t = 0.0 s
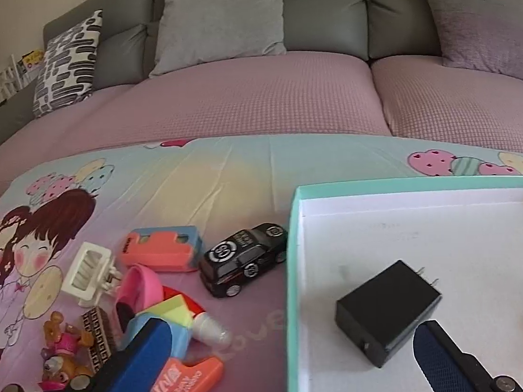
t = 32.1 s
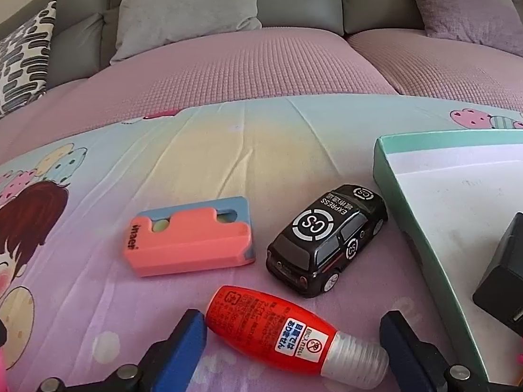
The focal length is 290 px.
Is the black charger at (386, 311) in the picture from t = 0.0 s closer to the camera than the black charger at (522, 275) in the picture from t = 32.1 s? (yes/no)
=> No.
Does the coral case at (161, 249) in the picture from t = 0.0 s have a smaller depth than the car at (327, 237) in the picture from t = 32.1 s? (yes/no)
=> No.
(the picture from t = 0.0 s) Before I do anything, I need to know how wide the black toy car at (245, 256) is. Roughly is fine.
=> Approx. 3 centimeters.
